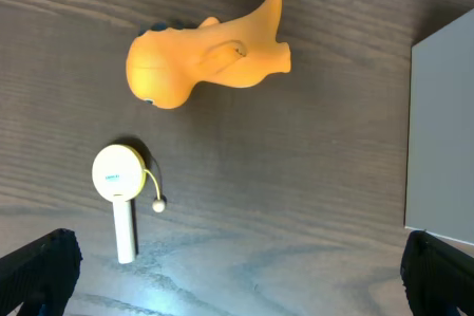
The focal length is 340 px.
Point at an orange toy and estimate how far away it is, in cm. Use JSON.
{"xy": [229, 53], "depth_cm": 26.1}
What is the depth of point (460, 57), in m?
0.279
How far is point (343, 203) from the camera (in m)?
0.330
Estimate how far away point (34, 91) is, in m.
0.320
